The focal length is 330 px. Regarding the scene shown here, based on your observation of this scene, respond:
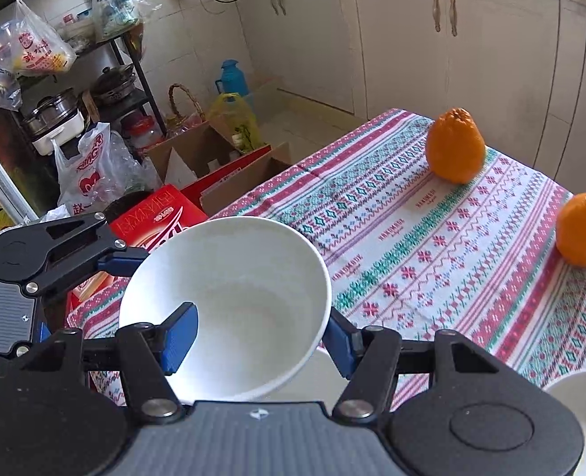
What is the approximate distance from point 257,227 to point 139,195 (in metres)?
0.938

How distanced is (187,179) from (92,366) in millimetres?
882

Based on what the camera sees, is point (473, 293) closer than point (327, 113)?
Yes

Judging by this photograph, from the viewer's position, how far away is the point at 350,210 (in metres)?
0.376

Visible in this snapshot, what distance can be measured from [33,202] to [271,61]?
133.9 centimetres

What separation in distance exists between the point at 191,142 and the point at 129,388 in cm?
109.2

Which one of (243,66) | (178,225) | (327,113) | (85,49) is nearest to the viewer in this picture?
(178,225)

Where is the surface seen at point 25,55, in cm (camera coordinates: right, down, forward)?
(-88.4, -62.8, 72.3)

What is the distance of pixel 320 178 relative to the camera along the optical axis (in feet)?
1.386

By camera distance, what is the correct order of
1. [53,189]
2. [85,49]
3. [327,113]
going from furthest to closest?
[327,113] > [53,189] > [85,49]

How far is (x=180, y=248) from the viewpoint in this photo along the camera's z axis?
172 millimetres

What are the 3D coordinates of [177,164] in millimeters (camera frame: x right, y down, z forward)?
(-354, -228, 968)

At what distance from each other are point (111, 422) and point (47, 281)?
136mm

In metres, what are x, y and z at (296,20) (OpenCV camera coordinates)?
(0.040, -0.964, 1.260)

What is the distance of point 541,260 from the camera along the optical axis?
28.9 centimetres

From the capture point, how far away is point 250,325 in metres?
0.169

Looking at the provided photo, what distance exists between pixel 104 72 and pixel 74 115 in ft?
1.028

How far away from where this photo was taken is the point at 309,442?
47 mm

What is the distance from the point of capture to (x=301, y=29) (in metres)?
1.278

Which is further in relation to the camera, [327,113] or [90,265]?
[327,113]

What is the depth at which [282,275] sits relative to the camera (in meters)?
0.168

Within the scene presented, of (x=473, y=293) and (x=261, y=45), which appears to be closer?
(x=473, y=293)

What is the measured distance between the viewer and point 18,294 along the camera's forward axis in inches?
5.02
